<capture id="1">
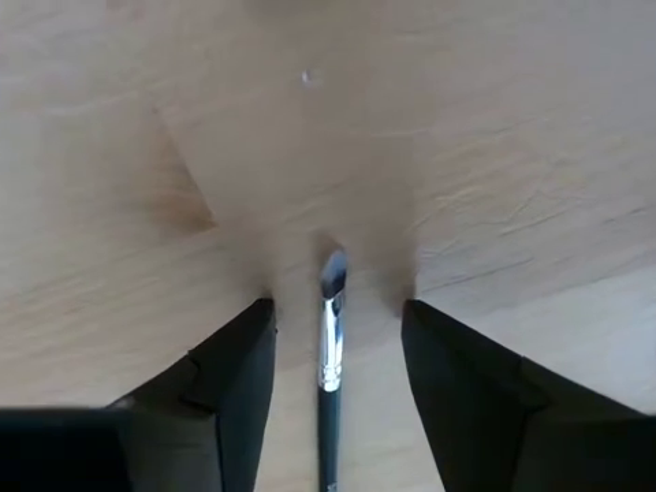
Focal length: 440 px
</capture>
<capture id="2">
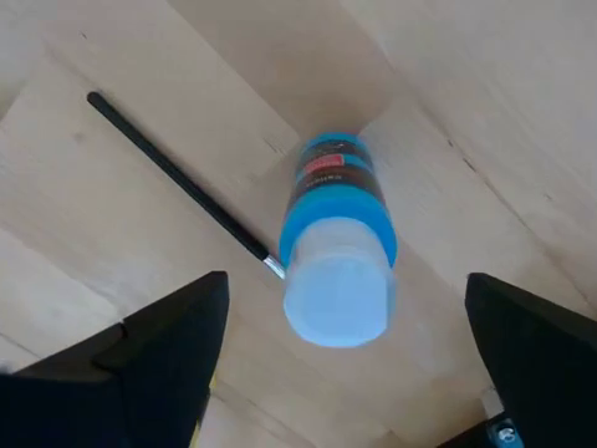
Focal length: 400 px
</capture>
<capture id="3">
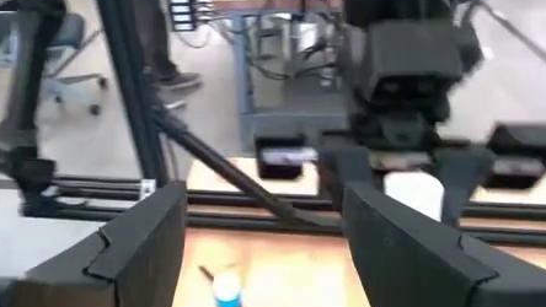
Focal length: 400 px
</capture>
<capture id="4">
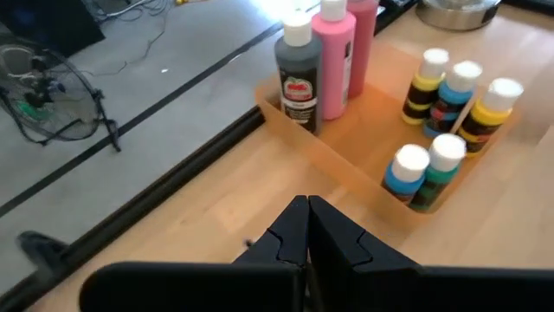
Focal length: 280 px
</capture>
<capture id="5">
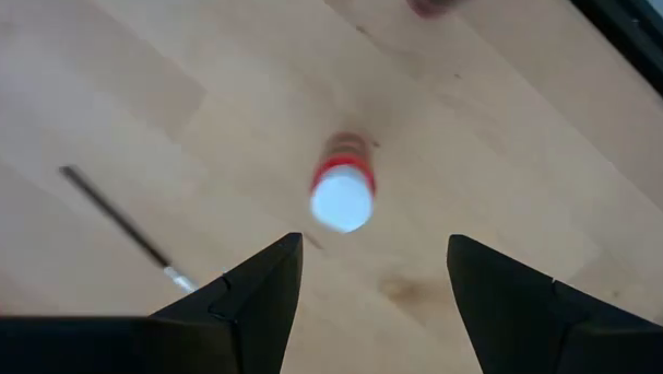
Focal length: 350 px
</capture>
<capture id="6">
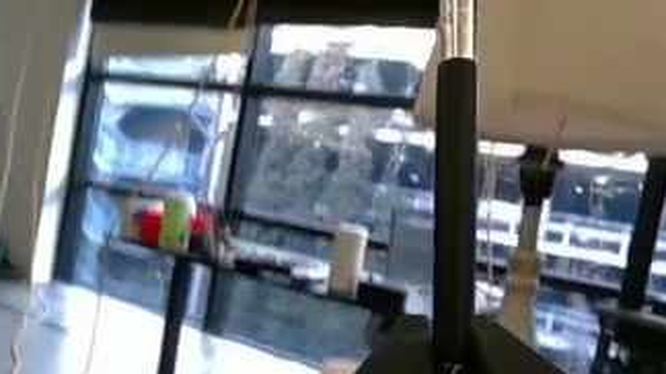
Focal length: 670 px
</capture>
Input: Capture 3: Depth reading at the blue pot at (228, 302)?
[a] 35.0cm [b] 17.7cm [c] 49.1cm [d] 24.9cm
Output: c
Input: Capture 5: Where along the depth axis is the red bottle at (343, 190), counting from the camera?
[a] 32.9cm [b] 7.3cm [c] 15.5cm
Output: c
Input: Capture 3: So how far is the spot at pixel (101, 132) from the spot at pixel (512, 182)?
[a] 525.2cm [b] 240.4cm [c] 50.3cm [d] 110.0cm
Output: b
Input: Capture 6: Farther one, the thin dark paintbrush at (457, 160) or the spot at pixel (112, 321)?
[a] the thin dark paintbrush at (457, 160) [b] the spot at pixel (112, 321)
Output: b
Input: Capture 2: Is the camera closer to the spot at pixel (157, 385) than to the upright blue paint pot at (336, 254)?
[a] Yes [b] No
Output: a
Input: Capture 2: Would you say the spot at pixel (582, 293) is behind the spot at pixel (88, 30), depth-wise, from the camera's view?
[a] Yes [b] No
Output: a
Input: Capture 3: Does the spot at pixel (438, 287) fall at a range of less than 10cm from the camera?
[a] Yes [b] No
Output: a
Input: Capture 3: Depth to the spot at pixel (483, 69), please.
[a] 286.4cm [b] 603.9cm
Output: a
